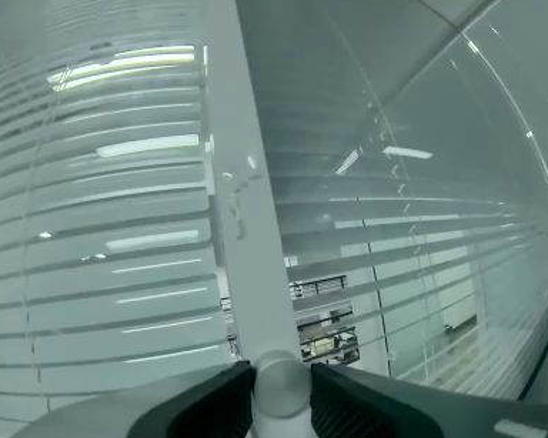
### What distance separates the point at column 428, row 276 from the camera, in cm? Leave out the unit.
18.0

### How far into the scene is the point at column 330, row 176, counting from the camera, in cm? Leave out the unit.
17.8

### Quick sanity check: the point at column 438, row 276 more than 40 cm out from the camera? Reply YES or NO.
NO

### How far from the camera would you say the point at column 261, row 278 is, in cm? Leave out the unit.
10.7

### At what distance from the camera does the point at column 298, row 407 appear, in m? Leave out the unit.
0.081

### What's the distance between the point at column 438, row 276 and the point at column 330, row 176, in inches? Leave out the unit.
6.1

